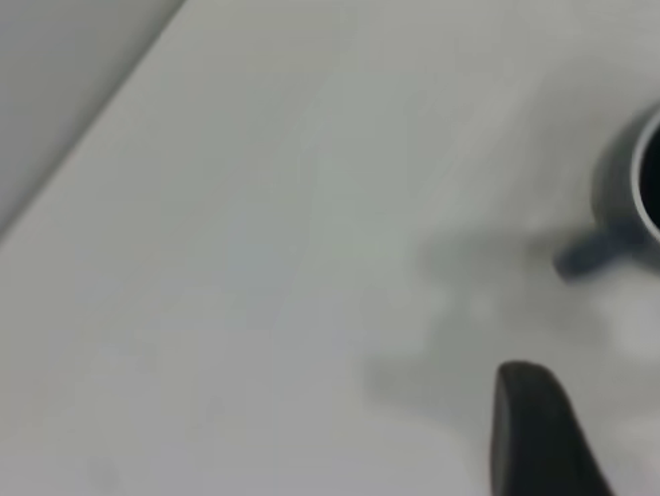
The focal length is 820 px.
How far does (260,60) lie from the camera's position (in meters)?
0.631

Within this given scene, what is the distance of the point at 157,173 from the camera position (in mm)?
639

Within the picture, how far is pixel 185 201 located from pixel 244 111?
0.082 meters

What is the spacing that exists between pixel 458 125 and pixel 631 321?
17.7cm

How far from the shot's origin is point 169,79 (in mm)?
650

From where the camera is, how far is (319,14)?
62.2 centimetres

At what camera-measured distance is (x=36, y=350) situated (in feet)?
2.112

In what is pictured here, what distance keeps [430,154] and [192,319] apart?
0.700 ft

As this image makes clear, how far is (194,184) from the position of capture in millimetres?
628

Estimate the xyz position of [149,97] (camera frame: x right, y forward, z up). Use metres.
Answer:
(-0.143, 0.652, 0.120)

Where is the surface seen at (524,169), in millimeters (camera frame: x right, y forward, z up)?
(135, 566, 54)

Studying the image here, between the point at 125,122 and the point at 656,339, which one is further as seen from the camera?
the point at 125,122

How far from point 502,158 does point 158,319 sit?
279 millimetres

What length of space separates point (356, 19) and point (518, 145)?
15.6cm

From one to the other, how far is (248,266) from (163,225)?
0.077 meters

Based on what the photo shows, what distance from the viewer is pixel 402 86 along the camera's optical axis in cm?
59.6

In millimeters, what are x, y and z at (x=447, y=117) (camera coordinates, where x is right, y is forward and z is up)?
(84, 584, 94)

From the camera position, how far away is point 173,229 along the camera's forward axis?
2.059 ft

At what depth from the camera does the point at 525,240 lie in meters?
0.560
